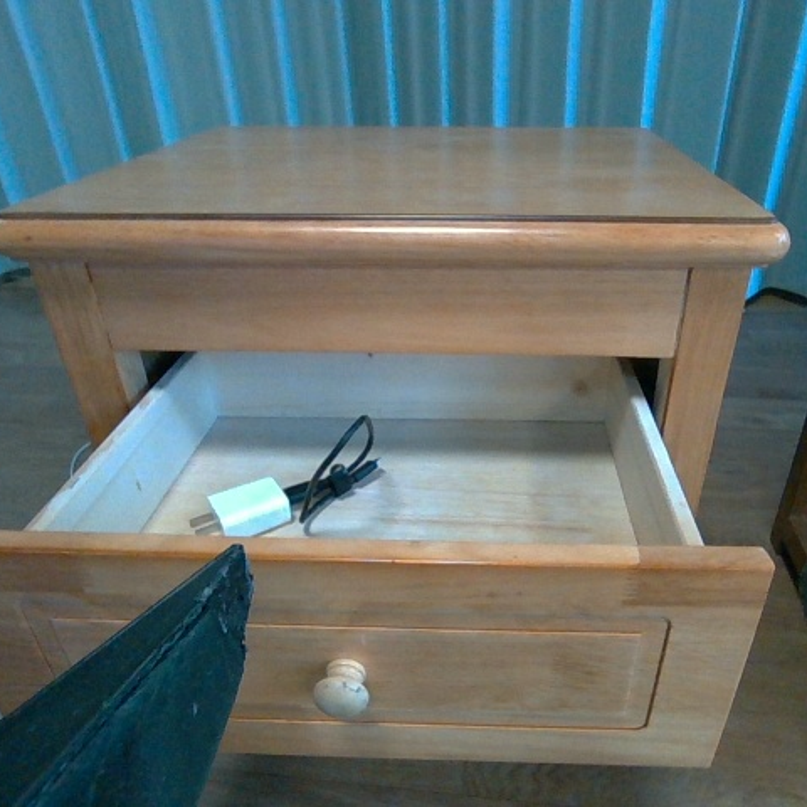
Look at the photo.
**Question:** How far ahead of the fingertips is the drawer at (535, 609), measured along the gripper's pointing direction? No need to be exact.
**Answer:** 13 cm

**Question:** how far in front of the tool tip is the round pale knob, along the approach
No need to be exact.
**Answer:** 12 cm

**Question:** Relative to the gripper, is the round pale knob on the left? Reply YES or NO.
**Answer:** YES

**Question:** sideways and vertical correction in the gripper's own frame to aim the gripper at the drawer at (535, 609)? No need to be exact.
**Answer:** right by 2 cm; down by 15 cm

